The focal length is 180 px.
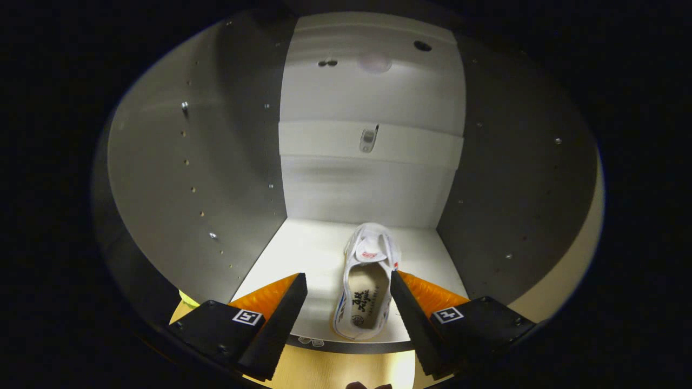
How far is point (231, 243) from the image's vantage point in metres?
0.18

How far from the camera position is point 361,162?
305 mm

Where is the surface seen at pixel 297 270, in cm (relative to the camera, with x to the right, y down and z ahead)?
(-7.3, 11.2, 22.4)

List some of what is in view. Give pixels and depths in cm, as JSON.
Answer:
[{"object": "cabinet shelf", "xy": [313, 254], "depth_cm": 26.1}]

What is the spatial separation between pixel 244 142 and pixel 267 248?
189 mm

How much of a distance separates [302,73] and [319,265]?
0.37 meters

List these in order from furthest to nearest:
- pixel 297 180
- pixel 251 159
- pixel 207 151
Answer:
pixel 297 180, pixel 251 159, pixel 207 151

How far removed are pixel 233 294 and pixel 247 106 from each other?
11.47 inches

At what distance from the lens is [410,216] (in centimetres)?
34.7

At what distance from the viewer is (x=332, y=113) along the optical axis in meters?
0.27

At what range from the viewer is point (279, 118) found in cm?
26.9

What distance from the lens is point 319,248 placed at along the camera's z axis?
10.79 inches

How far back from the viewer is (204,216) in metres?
0.14

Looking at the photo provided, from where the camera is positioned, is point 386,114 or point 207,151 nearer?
point 207,151

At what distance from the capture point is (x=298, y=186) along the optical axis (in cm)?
33.1

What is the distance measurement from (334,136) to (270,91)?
5.77 inches

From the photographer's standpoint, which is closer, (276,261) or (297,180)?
(276,261)

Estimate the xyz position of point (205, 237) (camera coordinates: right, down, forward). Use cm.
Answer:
(-15.5, 4.5, 13.9)
